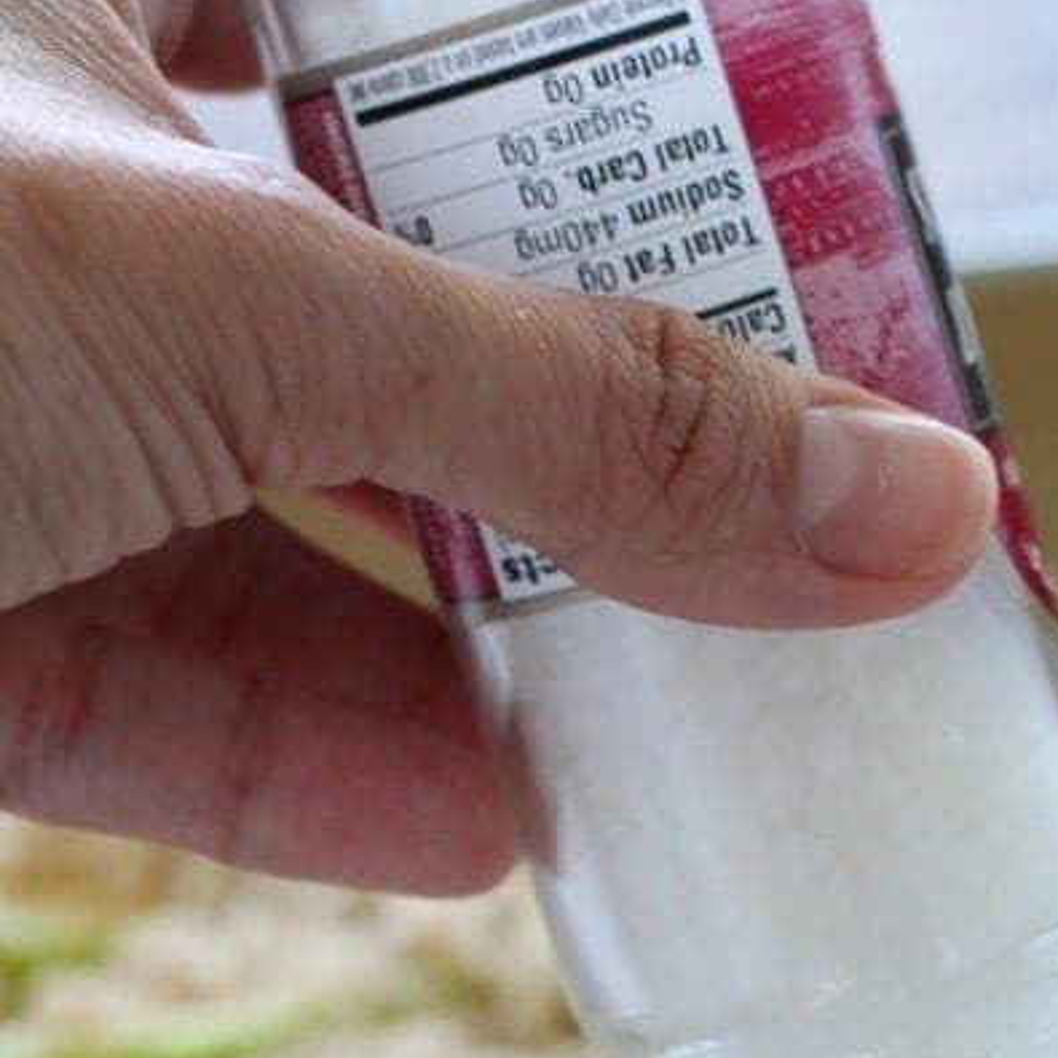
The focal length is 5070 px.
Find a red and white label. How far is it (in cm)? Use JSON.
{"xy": [673, 194], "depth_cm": 34.8}
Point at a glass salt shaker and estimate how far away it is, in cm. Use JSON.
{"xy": [786, 796], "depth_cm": 35.8}
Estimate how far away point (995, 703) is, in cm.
36.5
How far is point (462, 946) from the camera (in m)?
0.516
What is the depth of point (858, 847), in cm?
35.9
